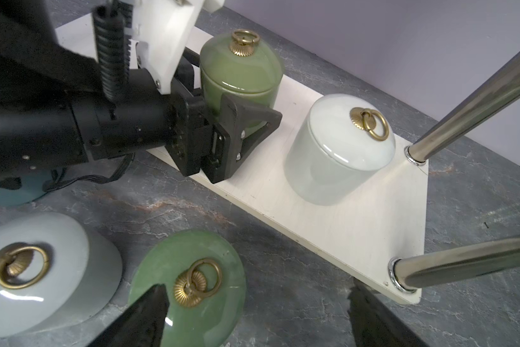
The camera is separated from the white canister located at x=341, y=147 by 16 cm.
For a straight-on approach to the white canister located at x=341, y=147, shift the end effector 6 cm to the right and 4 cm up.
